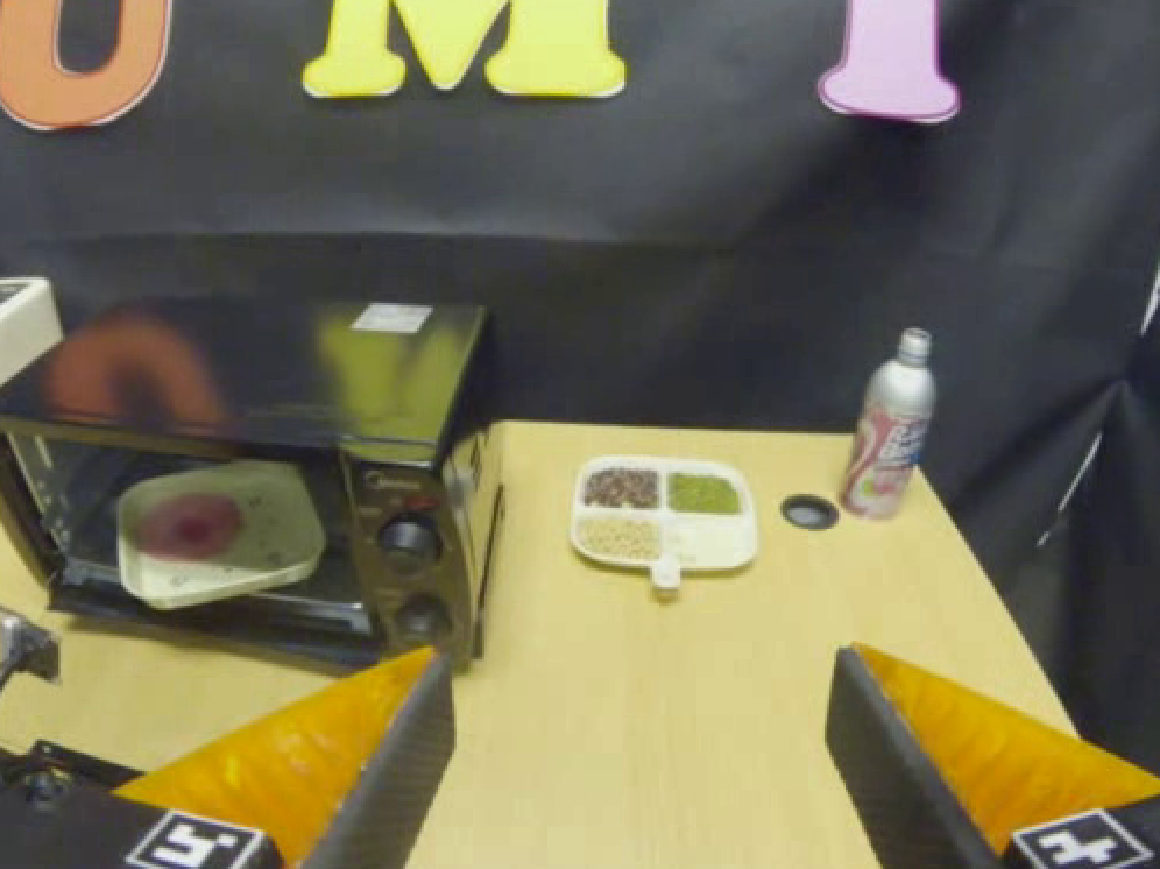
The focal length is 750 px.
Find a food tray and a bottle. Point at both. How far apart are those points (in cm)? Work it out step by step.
Food tray: pixel (658, 527), depth ≈ 61.4 cm
Bottle: pixel (895, 404), depth ≈ 61.1 cm
Gap in the image plane ≈ 23.5 cm
Depth gap = 61.4 − 61.1 = 0.3 cm
Total distance = √(gap in the image plane² + depth gap²) = √(23.5² + 0.3²) = 23.5 cm
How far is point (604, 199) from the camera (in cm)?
76.9
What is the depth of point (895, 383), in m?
0.61
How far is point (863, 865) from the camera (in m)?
0.31
